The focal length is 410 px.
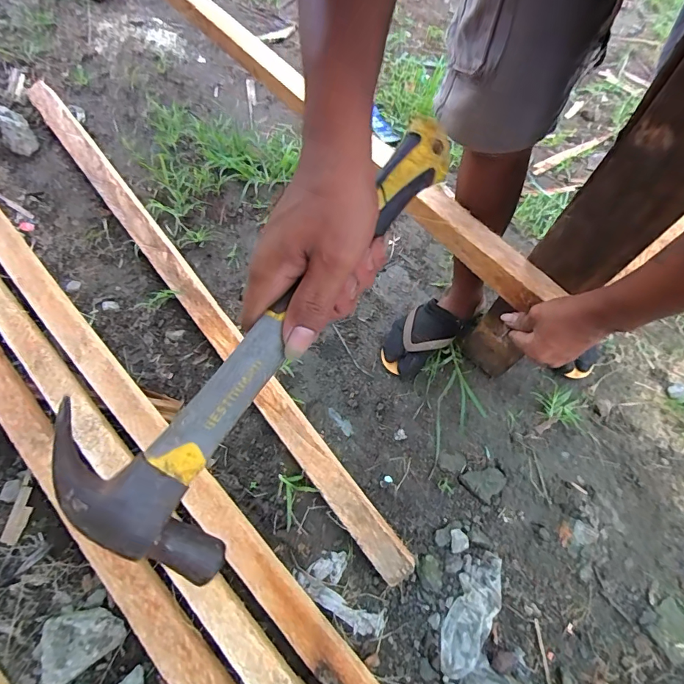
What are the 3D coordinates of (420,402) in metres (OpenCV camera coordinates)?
(0.149, 0.116, 0.772)

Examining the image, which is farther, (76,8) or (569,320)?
(76,8)

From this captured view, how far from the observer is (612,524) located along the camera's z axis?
2.193 feet

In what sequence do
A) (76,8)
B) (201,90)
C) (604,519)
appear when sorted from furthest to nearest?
(76,8)
(201,90)
(604,519)

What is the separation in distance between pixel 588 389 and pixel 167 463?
2.682 ft

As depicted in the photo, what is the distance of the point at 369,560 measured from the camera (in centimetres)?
64.4

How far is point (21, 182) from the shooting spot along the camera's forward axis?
971 mm

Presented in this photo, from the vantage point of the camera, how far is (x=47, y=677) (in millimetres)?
546

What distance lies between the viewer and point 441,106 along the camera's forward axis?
0.502 m

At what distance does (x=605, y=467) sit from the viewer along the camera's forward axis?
28.46 inches

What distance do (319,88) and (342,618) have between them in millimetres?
664

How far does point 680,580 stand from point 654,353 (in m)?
0.424

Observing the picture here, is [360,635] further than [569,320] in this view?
Yes

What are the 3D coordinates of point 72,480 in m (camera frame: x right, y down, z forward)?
(-0.129, 0.066, 0.197)

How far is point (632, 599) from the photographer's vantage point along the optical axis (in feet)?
2.034

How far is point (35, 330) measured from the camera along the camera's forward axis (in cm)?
73.3

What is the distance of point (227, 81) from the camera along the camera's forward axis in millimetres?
1177

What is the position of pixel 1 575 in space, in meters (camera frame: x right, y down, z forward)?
(-0.515, 0.355, 0.621)

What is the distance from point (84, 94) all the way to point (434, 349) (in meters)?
1.145

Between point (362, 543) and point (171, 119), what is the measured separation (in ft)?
3.552

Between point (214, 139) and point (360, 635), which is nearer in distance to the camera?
point (360, 635)

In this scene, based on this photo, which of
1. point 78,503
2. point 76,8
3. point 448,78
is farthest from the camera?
point 76,8

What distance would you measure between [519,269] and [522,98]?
0.204 meters
